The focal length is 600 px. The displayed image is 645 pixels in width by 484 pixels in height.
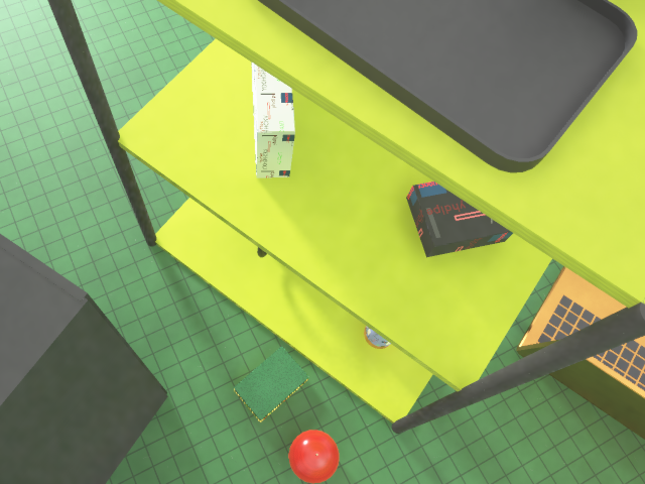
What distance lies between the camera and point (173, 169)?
25.60 inches

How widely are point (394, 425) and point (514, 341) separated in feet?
0.780

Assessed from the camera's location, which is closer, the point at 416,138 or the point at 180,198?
the point at 416,138

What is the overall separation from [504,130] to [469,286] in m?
0.305

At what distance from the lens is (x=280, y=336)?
88.8 cm

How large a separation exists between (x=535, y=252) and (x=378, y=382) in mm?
327

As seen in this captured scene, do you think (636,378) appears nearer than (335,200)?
No

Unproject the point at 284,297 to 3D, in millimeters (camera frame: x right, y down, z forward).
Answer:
(-58, 86, 912)

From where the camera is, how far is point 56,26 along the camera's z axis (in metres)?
1.075

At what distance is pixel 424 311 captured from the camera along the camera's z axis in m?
0.620

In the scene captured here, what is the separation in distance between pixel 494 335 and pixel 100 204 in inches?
25.49

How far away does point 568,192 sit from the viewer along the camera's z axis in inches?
13.71

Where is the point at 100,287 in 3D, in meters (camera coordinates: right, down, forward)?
(-0.340, 0.070, 0.896)

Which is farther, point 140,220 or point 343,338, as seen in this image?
point 343,338

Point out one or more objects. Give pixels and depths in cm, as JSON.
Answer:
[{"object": "box", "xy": [450, 221], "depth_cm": 62.9}, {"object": "sponge", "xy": [271, 383], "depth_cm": 84.6}, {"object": "laptop", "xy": [642, 361], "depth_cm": 93.7}]

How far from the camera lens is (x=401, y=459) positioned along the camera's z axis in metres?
0.851

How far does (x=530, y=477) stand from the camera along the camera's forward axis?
0.863 meters

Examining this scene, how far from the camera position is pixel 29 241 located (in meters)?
0.911
